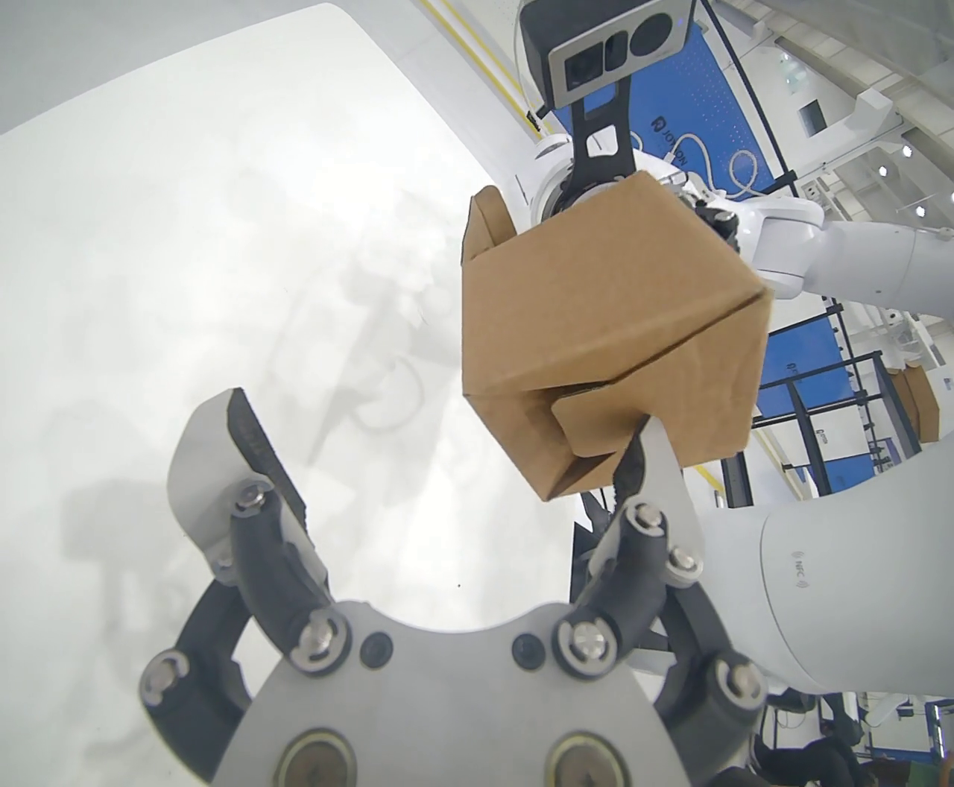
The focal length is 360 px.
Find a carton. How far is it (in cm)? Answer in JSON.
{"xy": [604, 312], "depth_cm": 9.9}
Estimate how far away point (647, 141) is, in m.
2.250
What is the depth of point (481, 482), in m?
0.360
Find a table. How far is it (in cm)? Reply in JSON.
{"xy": [187, 222], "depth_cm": 23.8}
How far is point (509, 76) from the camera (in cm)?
228.3
